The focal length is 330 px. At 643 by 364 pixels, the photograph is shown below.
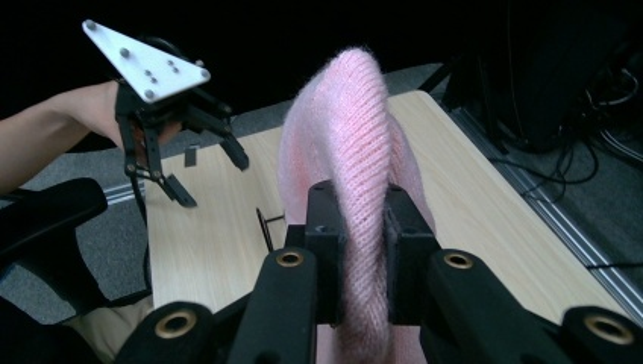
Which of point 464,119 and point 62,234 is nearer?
point 62,234

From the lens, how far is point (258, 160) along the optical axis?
1.978ft

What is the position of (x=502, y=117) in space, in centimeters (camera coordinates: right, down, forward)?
(85.5, -30.3, 154.4)

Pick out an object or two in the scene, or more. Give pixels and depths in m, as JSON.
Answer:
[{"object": "knit", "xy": [363, 205], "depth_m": 0.083}]

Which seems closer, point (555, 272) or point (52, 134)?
point (52, 134)

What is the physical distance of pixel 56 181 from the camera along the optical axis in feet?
4.44

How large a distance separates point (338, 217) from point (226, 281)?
43.6cm

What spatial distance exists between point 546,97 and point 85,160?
1949 mm

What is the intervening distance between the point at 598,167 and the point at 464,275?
6.116 ft

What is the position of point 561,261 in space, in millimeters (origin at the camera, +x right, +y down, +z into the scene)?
(359, 119, 488)

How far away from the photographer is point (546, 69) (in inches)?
50.21

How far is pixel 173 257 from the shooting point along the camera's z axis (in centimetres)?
49.5

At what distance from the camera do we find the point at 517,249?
499 millimetres

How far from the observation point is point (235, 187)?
0.57 metres

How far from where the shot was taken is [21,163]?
39.7cm

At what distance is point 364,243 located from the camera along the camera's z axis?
3.23 inches

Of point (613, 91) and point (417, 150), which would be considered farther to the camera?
point (613, 91)

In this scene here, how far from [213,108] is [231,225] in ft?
0.76
